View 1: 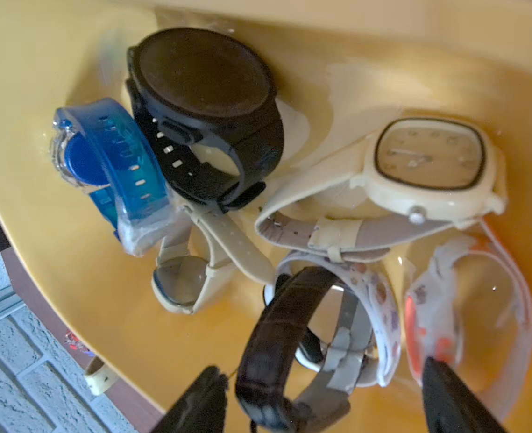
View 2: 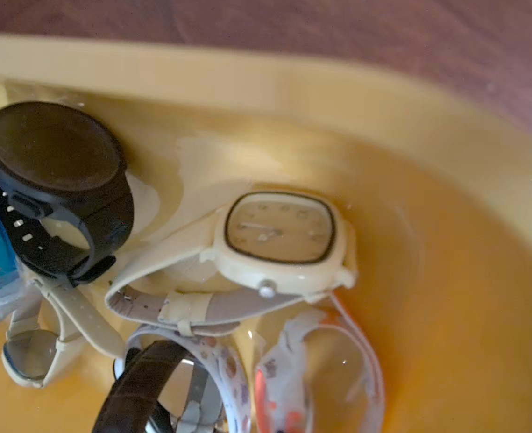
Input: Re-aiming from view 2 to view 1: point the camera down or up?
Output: Down.
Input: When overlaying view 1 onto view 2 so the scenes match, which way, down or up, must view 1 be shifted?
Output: Down.
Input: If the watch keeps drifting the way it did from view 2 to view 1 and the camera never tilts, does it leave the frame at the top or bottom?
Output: Top.
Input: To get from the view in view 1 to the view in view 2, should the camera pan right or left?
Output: Right.
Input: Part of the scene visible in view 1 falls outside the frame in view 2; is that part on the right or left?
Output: Left.
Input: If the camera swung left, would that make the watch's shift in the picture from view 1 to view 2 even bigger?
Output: No.
